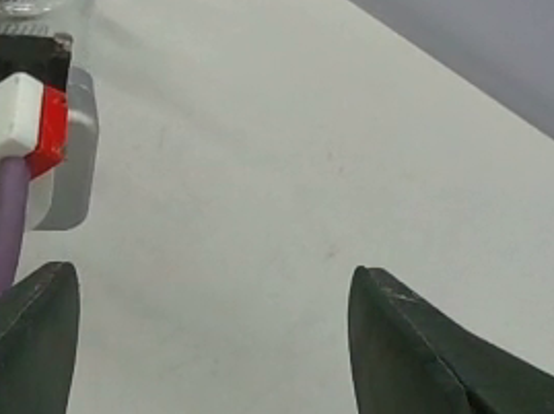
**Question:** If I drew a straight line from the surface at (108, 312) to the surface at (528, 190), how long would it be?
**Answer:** The distance is about 0.412m.

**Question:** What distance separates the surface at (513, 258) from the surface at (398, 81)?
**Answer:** Looks like 0.192m.

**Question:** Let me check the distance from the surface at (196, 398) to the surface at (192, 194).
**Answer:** Roughly 0.159m in a straight line.

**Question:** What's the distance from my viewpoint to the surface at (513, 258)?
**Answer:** Its depth is about 0.734m.

